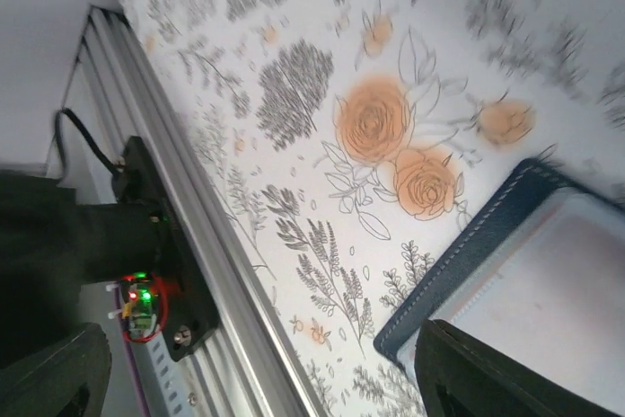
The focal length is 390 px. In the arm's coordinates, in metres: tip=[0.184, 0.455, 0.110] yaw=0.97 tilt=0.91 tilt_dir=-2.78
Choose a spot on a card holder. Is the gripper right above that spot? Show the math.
Card holder: pixel (535, 181)
Where the gripper would land: (436, 289)
Offset right in the image ≈ 0.035 m
Offset up in the image ≈ 0.043 m
Image right, in the arm's axes = (cos(yaw), sin(yaw)) = (cos(0.97), sin(0.97)) = (0.565, 0.825)
Image up, in the arm's axes = (-sin(yaw), cos(yaw)) = (-0.825, 0.565)
Move = offset right × image right + offset up × image up = 0.035 × (0.565, 0.825) + 0.043 × (-0.825, 0.565) = (-0.016, 0.053) m
Goal = tip + move = (0.184, 0.455) + (-0.016, 0.053) = (0.168, 0.508) m
Distance to move = √((-0.016)² + 0.053²) = 0.055 m
Lined up (within 0.02 m)? 0.055 ≥ 0.02, so no
